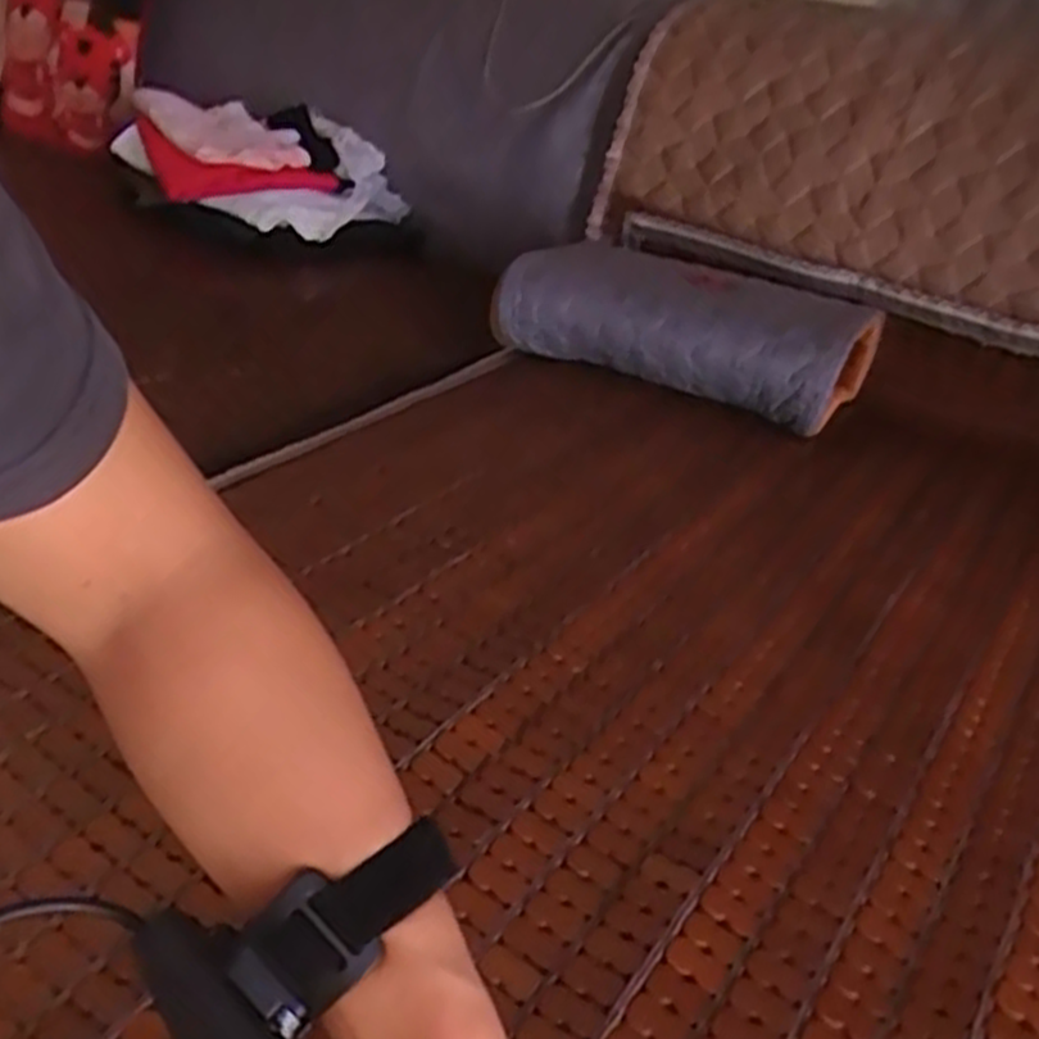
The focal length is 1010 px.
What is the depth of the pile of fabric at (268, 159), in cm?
129.9
